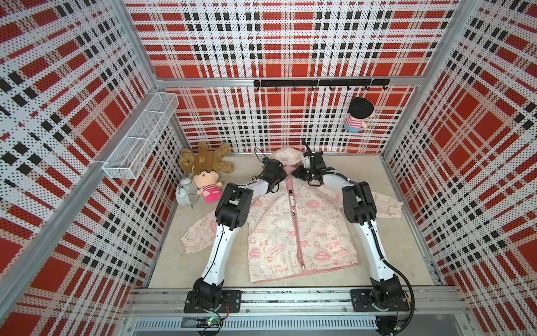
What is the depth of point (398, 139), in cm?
114.2
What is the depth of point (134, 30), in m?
0.761
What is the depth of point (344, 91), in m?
0.979
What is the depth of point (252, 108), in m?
1.048
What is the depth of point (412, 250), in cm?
88.2
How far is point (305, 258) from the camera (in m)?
0.846
